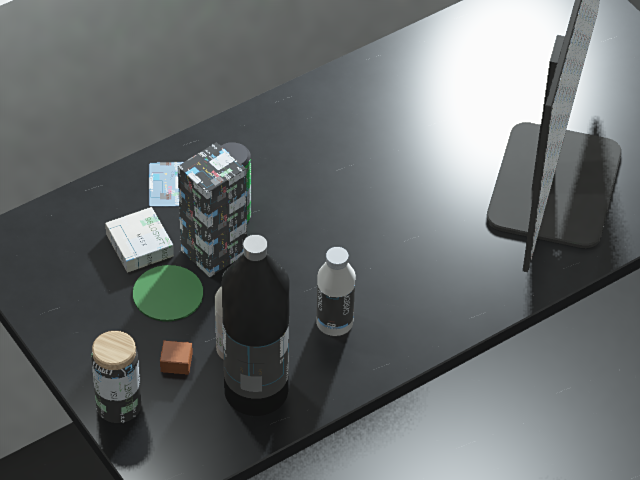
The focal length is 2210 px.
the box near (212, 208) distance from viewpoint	3.05 meters
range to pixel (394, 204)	3.25 meters
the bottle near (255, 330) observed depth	2.86 meters
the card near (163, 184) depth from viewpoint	3.27 meters
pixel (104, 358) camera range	2.89 meters
